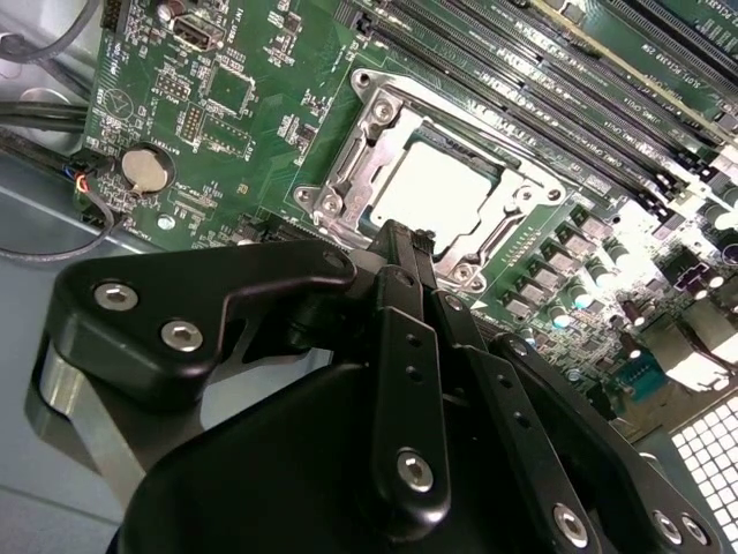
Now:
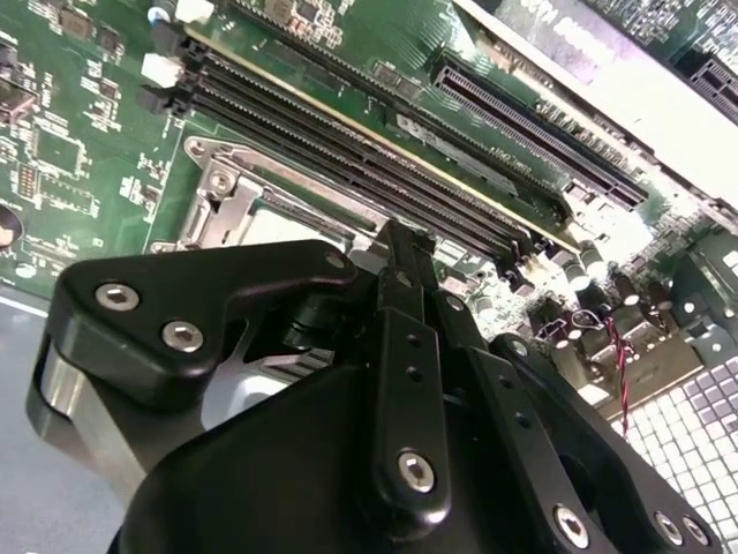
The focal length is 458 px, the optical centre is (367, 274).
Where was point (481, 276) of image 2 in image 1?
[617, 221]
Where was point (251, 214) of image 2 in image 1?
[406, 148]
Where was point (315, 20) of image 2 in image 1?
out of view
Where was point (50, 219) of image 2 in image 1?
[203, 164]
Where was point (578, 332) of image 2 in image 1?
[720, 280]
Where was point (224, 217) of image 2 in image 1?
[379, 151]
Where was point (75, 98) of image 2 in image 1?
[259, 33]
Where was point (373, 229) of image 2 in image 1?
[516, 165]
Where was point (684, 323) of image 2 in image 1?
out of view
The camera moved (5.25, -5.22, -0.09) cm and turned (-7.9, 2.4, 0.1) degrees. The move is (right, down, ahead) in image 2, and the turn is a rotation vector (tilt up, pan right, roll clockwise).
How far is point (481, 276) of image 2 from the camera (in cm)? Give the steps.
In image 1: (617, 221)
Lens distortion: small
With the camera's turn undone = (617, 221) rotated by (7.9, -2.4, -0.1) degrees = (598, 157)
Shift in y = 157 - 276 = -119 px
Pixels from centre = 157 - 274 = -117 px
Depth = (focal length * move down - pixels from centre * move ahead) / shift = (458 * (-5.22) - (-117) * (-0.09)) / (-119) = (-2390.76 - 10.53) / (-119) = -2401.29 / (-119) = 20.2 cm
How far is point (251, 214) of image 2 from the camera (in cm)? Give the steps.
In image 1: (406, 148)
Lens distortion: small
With the camera's turn undone = (406, 148) rotated by (7.9, -2.4, -0.1) degrees = (388, 77)
Shift in x = 388 - 251 = 137 px
Pixels from centre = 388 - 367 = 21 px
Depth = (focal length * move right - pixels from centre * move ahead) / shift = (458 * 5.25 - 21 * (-0.09)) / 137 = (2404.5 - (-1.89)) / 137 = 2406.39 / 137 = 17.6 cm
